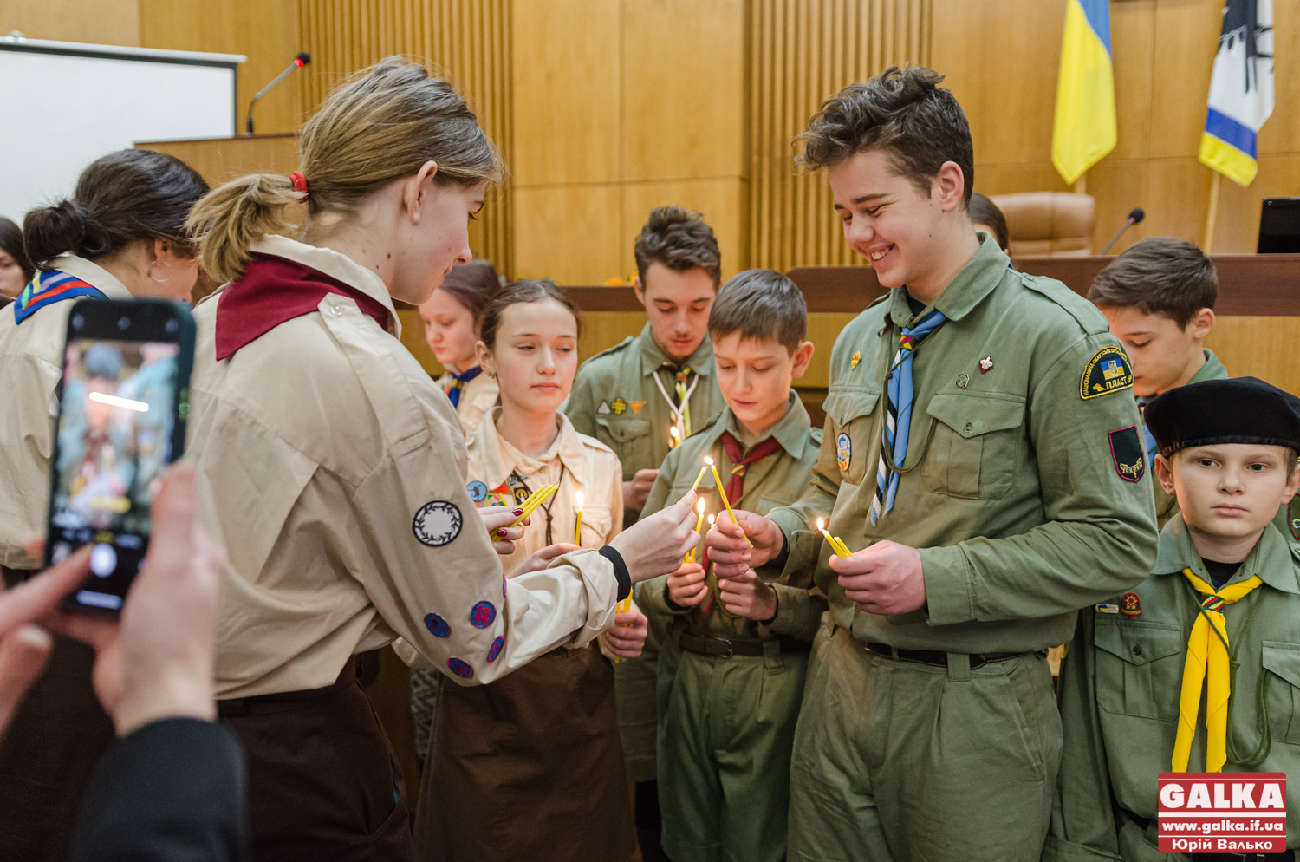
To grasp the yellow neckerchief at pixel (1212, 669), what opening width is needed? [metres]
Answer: 0.07 m.
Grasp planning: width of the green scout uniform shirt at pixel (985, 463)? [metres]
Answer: 0.52 m.
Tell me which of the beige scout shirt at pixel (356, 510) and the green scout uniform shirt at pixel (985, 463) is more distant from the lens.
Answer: The green scout uniform shirt.
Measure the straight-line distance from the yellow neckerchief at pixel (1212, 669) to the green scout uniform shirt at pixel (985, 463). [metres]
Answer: 0.46 m.
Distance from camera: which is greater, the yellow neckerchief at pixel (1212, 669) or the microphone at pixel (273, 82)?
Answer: The microphone.
